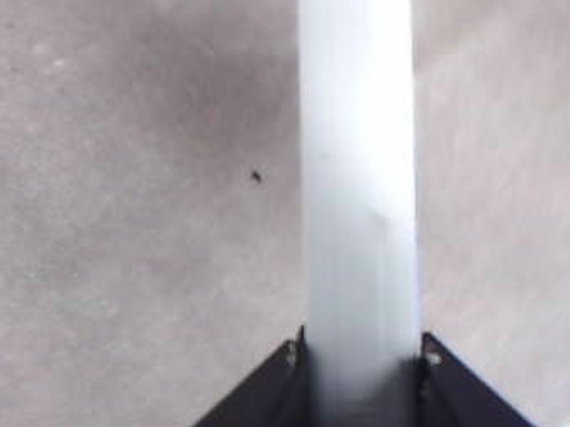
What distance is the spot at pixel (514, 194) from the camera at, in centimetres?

29.6 cm

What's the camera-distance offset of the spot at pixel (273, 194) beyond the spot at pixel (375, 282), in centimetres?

19.4 cm

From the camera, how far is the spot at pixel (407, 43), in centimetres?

11.6 cm

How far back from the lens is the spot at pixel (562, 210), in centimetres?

29.2 cm

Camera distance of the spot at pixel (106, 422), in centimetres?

30.1 cm

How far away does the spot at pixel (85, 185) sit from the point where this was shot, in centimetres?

31.7 cm

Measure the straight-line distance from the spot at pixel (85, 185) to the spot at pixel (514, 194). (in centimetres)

17.1 cm

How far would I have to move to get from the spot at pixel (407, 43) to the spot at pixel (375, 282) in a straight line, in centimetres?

3.7 cm

